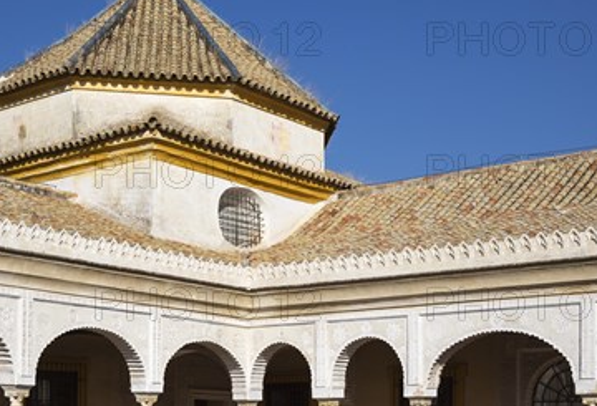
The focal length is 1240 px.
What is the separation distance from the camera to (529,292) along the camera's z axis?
14.4 metres

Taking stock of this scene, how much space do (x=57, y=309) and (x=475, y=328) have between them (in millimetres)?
4912

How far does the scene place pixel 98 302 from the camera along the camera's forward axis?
1472cm

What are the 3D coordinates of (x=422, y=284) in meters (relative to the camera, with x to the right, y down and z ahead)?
(1.51, 0.99, 15.24)

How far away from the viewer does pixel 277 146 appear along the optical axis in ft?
65.0

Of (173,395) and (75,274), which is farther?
(173,395)

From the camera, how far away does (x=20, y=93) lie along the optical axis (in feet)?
63.0

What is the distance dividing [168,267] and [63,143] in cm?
344

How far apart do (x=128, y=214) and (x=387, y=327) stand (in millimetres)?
4285

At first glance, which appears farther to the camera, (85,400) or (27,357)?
(85,400)

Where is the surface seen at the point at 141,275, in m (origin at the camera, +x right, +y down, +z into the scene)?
(-1.94, 0.90, 15.27)

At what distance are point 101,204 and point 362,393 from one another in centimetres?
465

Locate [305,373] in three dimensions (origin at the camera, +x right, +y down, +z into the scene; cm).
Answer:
(11, 257, 1865)

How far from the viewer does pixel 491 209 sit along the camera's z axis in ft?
55.3

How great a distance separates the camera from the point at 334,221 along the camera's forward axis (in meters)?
19.1

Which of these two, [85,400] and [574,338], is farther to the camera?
[85,400]

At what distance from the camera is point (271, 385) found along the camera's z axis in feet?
62.4

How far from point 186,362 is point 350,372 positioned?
2426 millimetres

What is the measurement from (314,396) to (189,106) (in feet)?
16.9

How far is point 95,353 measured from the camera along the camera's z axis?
16791 mm

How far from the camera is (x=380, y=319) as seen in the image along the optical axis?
15654mm
